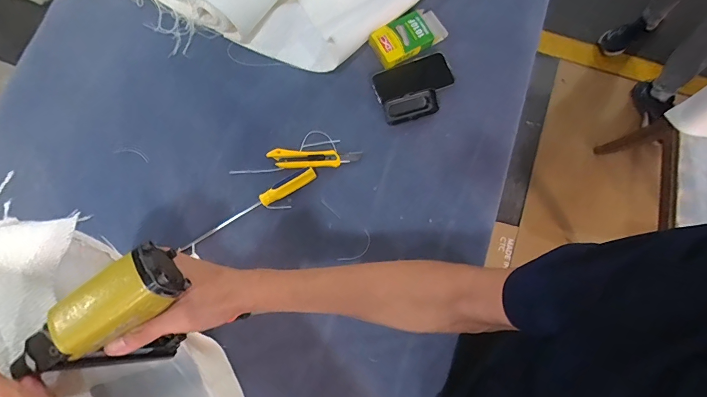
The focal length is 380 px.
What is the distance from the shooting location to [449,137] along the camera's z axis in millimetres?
786

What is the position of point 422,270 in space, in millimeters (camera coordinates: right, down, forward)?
(71, 74, 396)

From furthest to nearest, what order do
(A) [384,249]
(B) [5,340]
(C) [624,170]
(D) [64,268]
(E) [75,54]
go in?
(C) [624,170] > (E) [75,54] > (A) [384,249] > (D) [64,268] > (B) [5,340]

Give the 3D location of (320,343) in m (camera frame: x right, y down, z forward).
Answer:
(-0.057, 0.252, 0.664)

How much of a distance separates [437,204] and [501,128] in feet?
0.69

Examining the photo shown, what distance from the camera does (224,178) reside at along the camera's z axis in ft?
2.44

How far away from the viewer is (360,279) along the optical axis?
385 mm

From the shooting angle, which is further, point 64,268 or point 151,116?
point 151,116

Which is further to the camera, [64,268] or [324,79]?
[324,79]

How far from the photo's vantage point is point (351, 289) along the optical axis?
378mm

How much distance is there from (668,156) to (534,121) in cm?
45.1

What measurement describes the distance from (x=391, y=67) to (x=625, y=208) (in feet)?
3.53

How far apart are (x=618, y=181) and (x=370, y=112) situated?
3.463ft

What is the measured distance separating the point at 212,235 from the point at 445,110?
0.52 metres

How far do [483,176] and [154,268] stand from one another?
0.63m

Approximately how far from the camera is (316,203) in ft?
2.39

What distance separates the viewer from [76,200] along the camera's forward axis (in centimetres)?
71.9

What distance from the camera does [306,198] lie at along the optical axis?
0.73m

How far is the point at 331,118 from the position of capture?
75.4 cm

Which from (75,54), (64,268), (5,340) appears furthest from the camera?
(75,54)

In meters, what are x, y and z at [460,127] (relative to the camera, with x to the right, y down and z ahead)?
(0.221, -0.147, 0.786)

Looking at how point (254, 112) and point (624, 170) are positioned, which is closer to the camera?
point (254, 112)

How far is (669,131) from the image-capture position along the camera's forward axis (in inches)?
45.15
